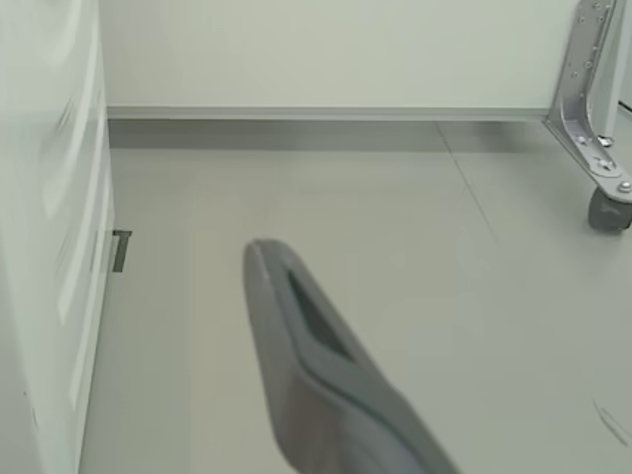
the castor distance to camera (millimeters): 946
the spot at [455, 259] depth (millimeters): 892
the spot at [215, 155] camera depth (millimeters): 1041
